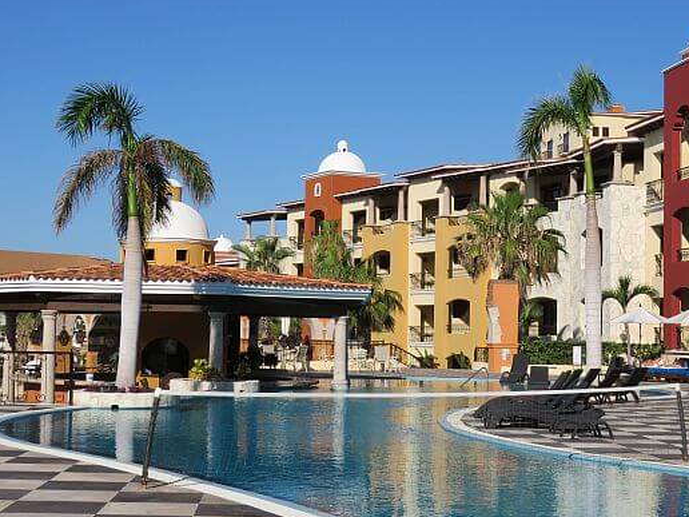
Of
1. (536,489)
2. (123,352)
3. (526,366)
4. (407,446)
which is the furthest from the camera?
(526,366)

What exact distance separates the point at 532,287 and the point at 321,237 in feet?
47.4

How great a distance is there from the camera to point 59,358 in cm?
3309

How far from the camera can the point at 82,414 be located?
2077cm

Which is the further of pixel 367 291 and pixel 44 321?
pixel 367 291

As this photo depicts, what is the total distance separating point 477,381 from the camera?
120 feet

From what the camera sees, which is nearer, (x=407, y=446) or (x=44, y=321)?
(x=407, y=446)

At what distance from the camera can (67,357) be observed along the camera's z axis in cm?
3431

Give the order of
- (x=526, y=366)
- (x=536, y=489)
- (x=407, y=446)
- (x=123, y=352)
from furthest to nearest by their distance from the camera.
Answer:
(x=526, y=366), (x=123, y=352), (x=407, y=446), (x=536, y=489)

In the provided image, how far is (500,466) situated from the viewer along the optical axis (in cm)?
1332

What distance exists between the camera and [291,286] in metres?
29.3

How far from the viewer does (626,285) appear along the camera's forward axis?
138 ft

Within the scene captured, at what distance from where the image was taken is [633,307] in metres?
42.2

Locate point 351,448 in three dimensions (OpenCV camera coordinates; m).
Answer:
(0.10, 2.71, 15.63)

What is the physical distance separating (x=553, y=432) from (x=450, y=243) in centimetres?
3462

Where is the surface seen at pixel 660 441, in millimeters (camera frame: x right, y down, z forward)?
(4597, 2663, 15964)

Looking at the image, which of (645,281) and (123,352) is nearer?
(123,352)

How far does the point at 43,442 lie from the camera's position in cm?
1541

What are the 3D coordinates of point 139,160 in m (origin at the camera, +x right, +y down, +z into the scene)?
(-4.19, -1.99, 22.30)

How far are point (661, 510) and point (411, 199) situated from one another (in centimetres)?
4603

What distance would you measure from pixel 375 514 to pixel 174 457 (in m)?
4.90

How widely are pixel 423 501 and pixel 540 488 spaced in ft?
5.06

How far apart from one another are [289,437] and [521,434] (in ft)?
11.7
